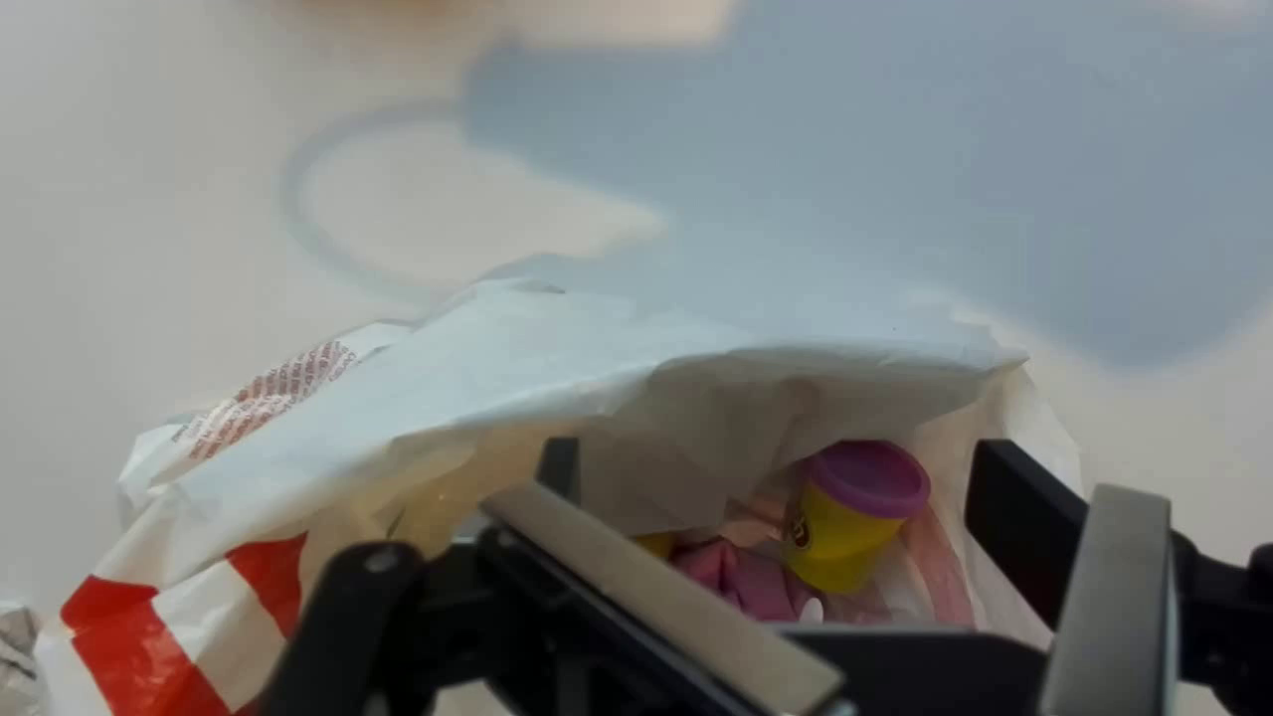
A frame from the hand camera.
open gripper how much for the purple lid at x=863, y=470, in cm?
Something like 4.0 cm.
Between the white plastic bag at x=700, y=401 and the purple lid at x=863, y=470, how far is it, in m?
~0.074 m
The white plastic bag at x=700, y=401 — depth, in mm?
Looks like 241 mm.
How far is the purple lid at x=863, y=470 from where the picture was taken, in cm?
Maybe 26.9 cm.
